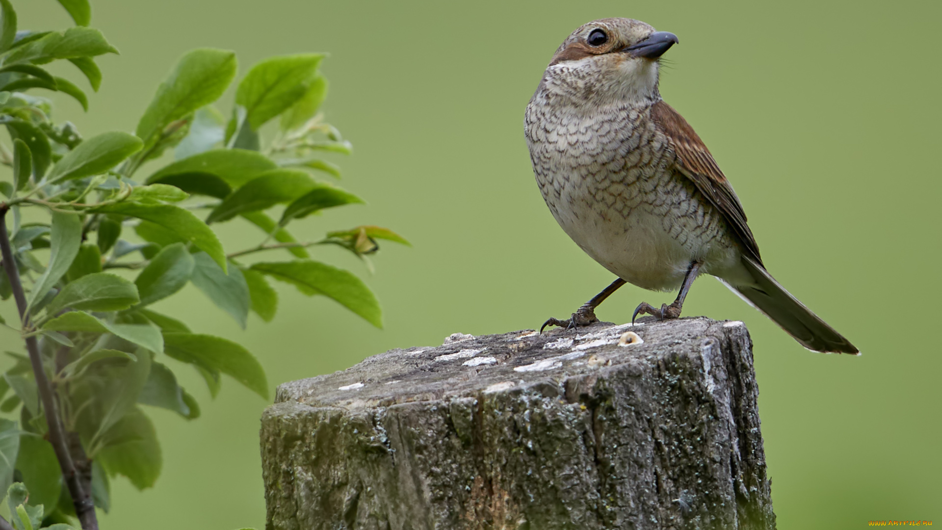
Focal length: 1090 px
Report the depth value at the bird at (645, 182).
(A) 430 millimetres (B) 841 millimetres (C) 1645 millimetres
(A) 430 millimetres
